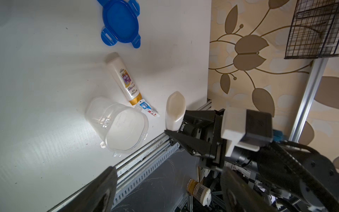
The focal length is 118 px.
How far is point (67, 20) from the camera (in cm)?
21.9
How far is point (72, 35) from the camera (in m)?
0.227
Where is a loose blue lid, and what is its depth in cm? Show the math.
Location: (119, 24)
Endpoints: (103, 24), (138, 23)
Size in the image = √((138 - 103)² + (24 - 23)²) = 35 px
Physical size ≈ 8.4 cm
Depth = focal length × physical size / size in the image = 118 × 8.4 / 35 = 28.3 cm
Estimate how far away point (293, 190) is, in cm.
15.1
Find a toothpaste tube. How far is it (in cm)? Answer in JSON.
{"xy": [148, 110], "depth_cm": 39.7}
